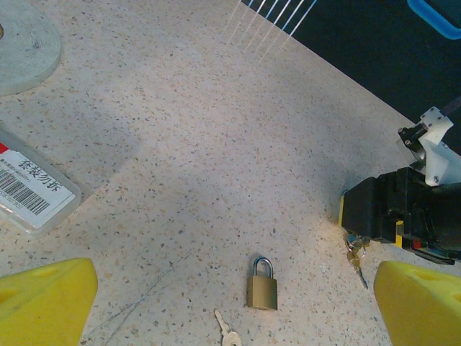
1. Need depth of the barcode label located at (11, 187) from the camera. Measure in cm. A rough figure will do. Leave out the unit.
17
2. Find: distance between gripper tips and the silver key located at (229, 334). Measure in cm. A rough figure will do. Leave out the unit.
14
3. How far away from the fingertips is the small brass padlock in cm? A rough figure will do. Leave out the unit.
15
4. Which way and how far, horizontally and vertically, to line the fingers up with the grey disc in cm? A rough figure will do.
18 to the left, 6 up
5. what's the side-to-side gap from the fingers to the barcode label located at (11, 187)
Measure in cm. A rough figure will do.
14 to the left
6. How far away does the grey disc sit from the point where this was shot in cm? A rough figure will do. Leave out the unit.
24
